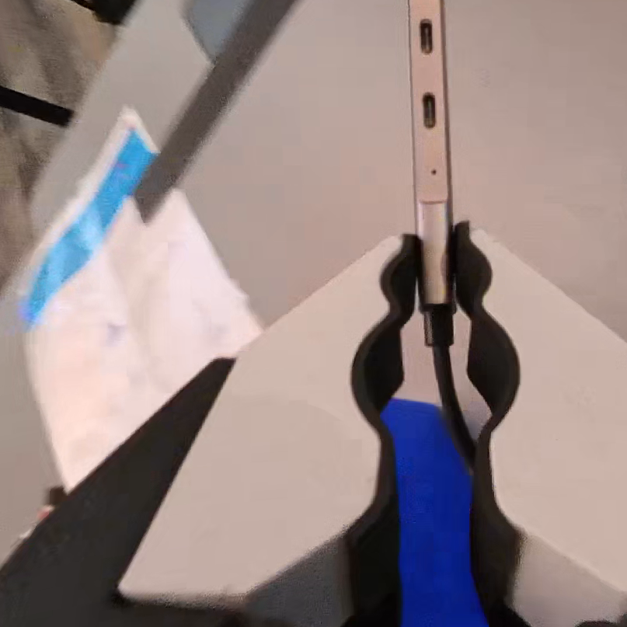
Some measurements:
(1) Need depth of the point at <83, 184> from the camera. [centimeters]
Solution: 61.0
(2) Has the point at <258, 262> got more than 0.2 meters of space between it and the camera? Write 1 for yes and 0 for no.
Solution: 1
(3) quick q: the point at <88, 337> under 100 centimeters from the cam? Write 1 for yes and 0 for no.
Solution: 1
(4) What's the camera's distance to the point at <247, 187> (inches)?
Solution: 17.2
